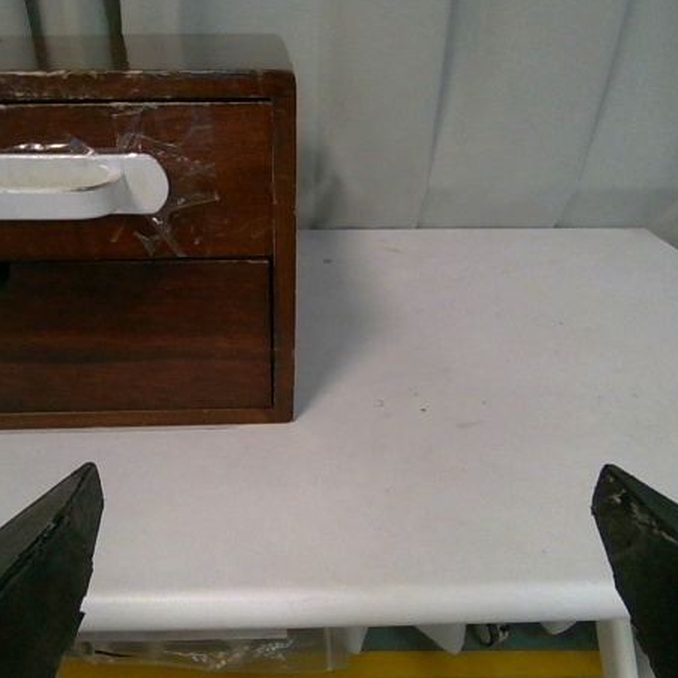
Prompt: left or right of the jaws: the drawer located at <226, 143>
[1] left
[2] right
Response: [1]

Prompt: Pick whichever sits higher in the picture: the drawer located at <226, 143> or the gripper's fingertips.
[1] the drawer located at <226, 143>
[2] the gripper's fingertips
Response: [1]

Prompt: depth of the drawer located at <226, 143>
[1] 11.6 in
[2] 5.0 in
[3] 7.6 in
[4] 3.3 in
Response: [1]

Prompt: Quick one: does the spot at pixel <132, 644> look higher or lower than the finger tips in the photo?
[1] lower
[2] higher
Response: [1]

